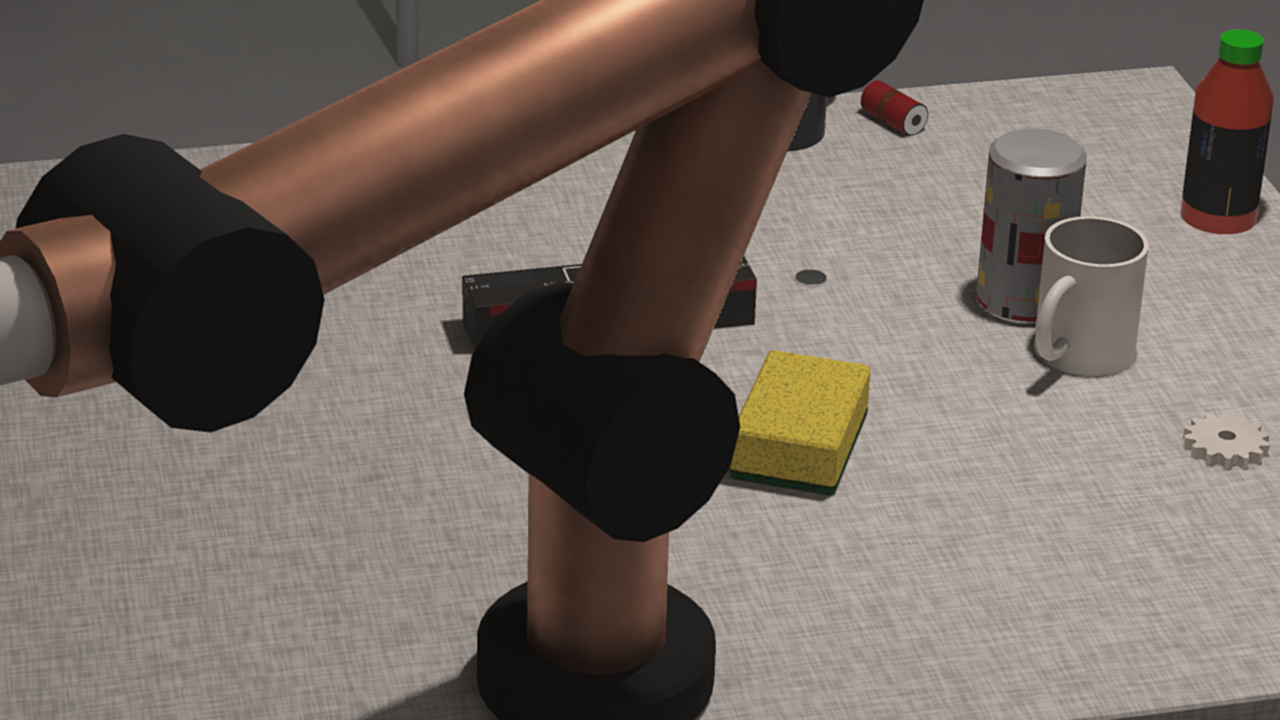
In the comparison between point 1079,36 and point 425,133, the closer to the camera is point 425,133.
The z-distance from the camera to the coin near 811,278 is 2.27 metres.
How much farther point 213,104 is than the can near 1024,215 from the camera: 1.78 metres.
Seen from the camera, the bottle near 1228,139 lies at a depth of 2.30 metres.
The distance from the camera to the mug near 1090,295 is 2.14 metres.
